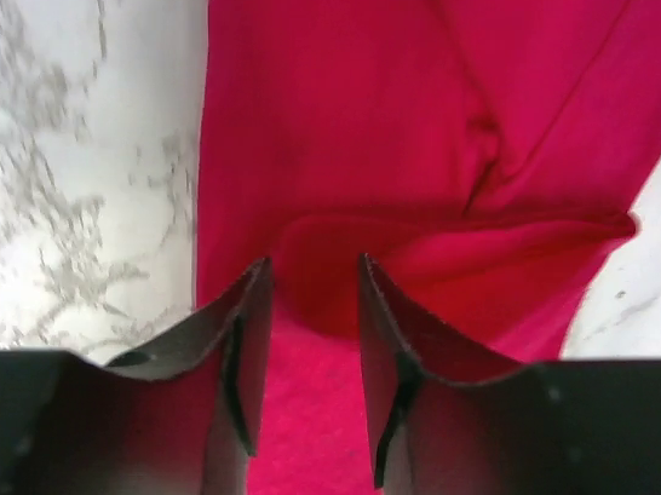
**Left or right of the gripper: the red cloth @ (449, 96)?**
right

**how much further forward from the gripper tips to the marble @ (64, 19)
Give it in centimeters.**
4.2

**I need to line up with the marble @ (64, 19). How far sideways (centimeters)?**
left by 6.8

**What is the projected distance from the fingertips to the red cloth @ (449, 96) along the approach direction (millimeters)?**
67

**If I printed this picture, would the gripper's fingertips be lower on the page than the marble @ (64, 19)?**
yes

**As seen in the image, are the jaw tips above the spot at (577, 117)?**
no

